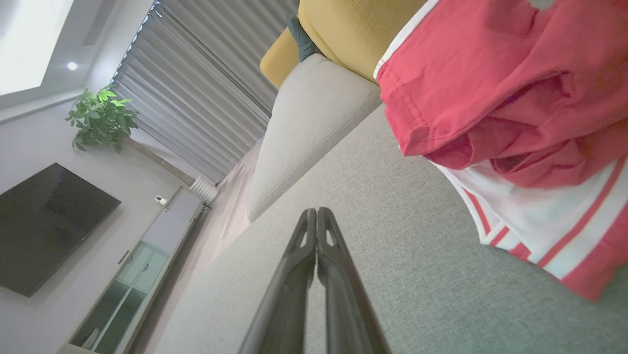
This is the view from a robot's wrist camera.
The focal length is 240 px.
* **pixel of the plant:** x=100, y=118
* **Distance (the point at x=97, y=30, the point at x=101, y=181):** 1.9 metres
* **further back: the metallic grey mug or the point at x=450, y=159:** not visible
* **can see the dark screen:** yep
